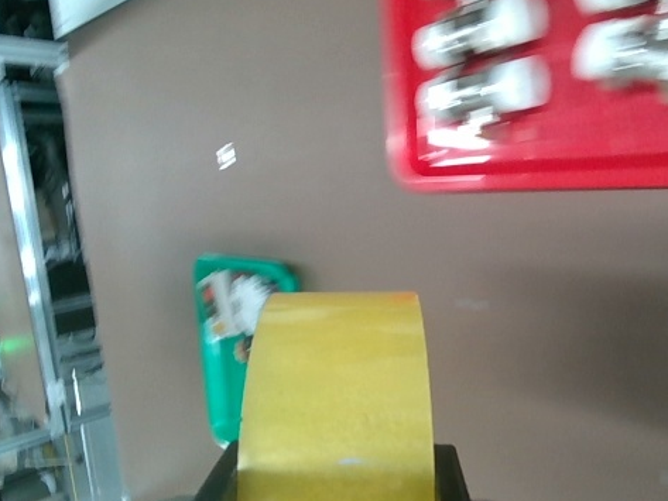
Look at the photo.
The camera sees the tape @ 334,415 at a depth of 13 centimeters.
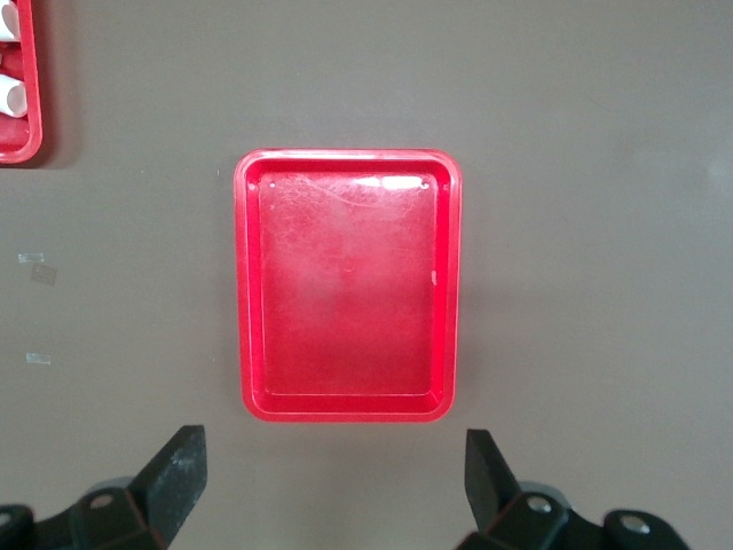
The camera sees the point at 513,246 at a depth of 55 centimeters.
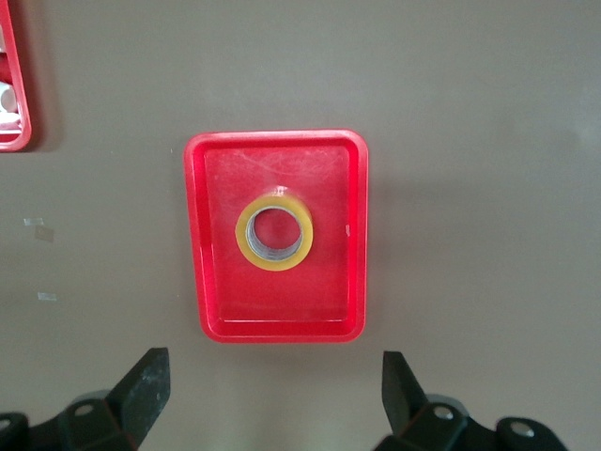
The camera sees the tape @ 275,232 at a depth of 58 centimeters.
